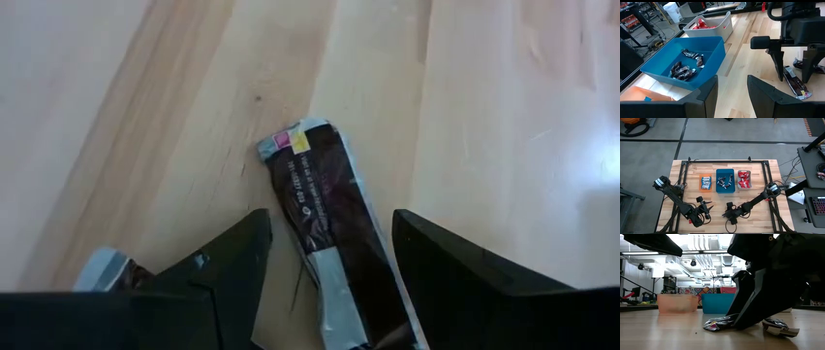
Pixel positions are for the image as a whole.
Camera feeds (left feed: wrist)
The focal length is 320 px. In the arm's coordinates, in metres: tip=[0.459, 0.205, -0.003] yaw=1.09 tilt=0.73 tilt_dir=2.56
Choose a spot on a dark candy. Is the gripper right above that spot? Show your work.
Dark candy: at (324, 210)
Spot straight below the gripper: (338, 227)
Error right in the picture ≈ -0.006 m
Error up in the picture ≈ 0.003 m
Picture right, in the arm's axes = (cos(yaw), sin(yaw)) = (cos(1.09), sin(1.09)) = (0.462, 0.887)
Picture up, in the arm's axes = (-sin(yaw), cos(yaw)) = (-0.887, 0.462)
Move = error right × picture right + error up × picture up = -0.006 × (0.462, 0.887) + 0.003 × (-0.887, 0.462) = (-0.005, -0.004) m
Goal = tip + move = (0.459, 0.205) + (-0.005, -0.004) = (0.454, 0.201) m
Length of the move = √((-0.005)² + (-0.004)²) = 0.006 m
Lined up (within 0.02 m)? 0.006 < 0.02, so yes
